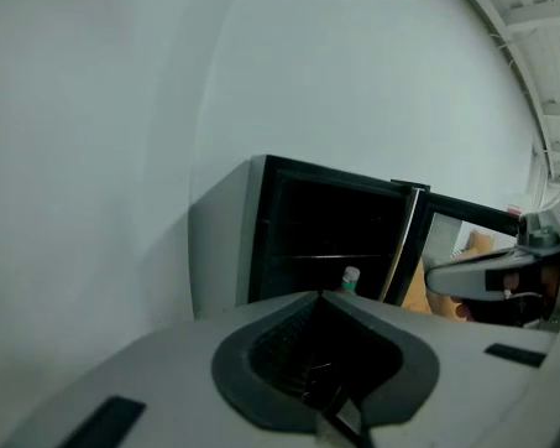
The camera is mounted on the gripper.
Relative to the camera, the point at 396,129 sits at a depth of 66.7 cm.
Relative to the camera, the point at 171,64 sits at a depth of 40.1 cm.
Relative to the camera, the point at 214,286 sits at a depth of 73.8 cm.
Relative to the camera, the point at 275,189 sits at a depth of 30.7 cm.
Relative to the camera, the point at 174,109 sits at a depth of 45.2 cm.
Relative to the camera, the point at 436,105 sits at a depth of 66.0 cm.
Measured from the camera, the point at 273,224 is 32.8 cm away.
